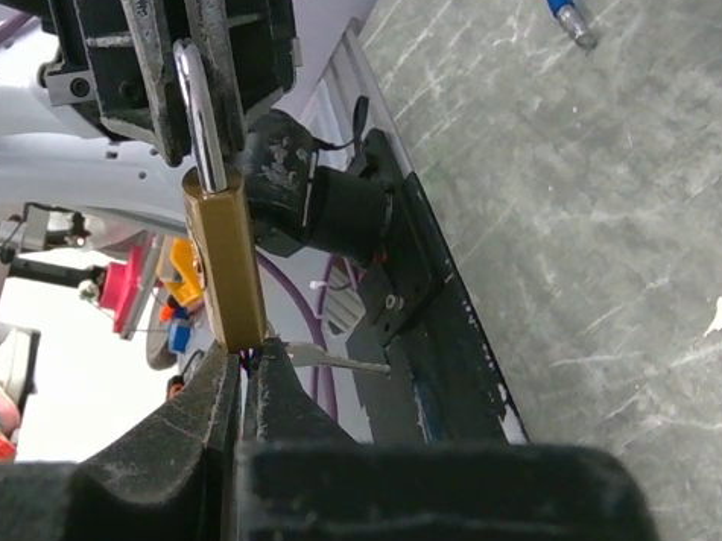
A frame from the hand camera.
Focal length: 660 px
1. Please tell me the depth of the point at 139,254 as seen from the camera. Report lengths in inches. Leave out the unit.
55.3
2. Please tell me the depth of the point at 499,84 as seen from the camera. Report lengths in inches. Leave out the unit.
17.5
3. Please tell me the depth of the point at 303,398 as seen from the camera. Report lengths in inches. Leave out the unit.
4.0
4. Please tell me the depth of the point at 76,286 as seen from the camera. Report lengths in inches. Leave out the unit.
54.7
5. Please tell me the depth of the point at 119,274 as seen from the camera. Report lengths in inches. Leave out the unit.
56.7
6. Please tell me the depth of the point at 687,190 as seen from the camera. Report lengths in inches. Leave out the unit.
11.8
